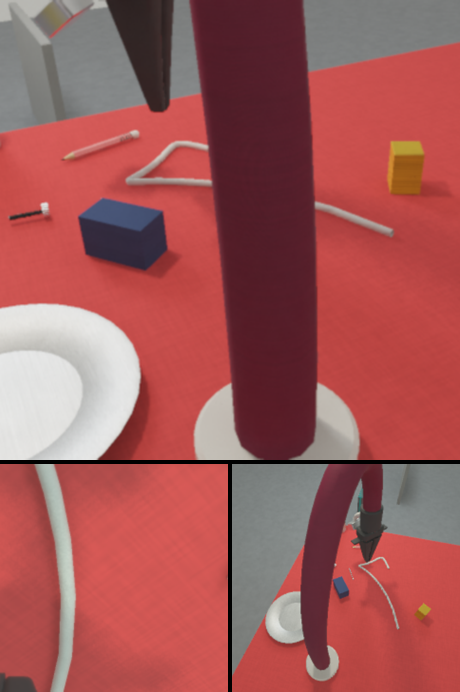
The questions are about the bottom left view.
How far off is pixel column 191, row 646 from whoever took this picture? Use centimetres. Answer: 22.3 centimetres
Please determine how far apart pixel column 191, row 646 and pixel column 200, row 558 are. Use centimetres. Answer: 5.2 centimetres
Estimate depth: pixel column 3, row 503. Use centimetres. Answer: 16.8 centimetres
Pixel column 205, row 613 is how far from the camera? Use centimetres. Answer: 21.1 centimetres
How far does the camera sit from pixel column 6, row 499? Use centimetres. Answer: 16.7 centimetres
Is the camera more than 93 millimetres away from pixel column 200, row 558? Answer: Yes
